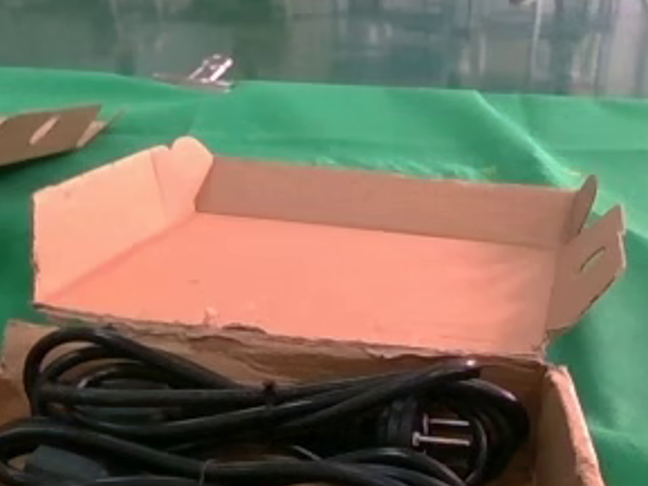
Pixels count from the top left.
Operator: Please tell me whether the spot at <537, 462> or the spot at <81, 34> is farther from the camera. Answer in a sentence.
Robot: The spot at <81, 34> is the more distant one.
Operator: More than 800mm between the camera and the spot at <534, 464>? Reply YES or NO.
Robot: NO
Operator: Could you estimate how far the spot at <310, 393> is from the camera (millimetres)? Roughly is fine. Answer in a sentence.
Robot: The depth is 320mm.
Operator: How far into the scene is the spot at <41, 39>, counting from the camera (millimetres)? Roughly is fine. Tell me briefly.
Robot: Roughly 3381mm from the viewpoint.
